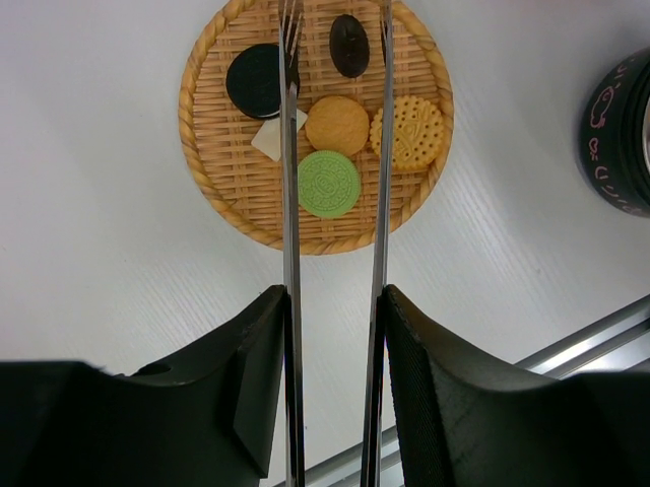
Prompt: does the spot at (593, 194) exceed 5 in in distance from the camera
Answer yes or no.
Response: Yes.

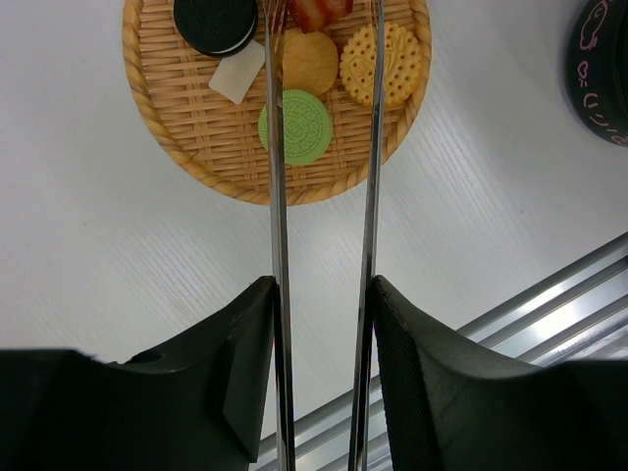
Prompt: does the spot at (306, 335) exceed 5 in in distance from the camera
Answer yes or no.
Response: Yes.

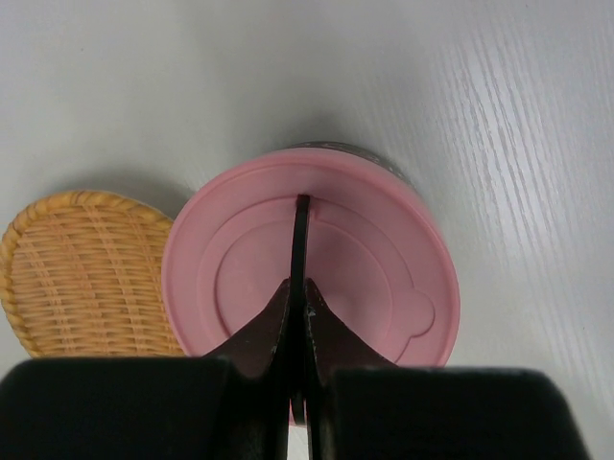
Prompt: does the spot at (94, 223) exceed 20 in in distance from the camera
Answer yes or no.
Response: No.

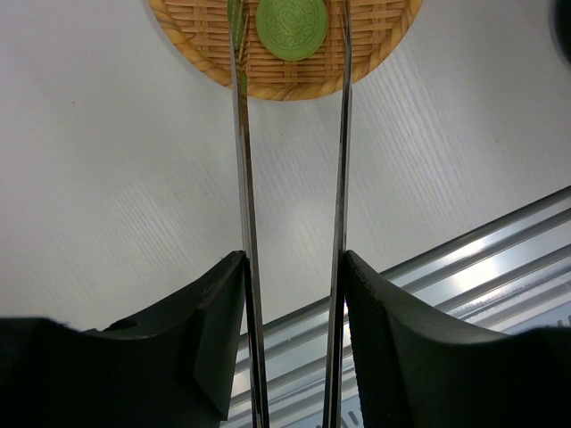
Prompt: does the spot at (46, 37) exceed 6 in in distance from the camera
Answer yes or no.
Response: Yes.

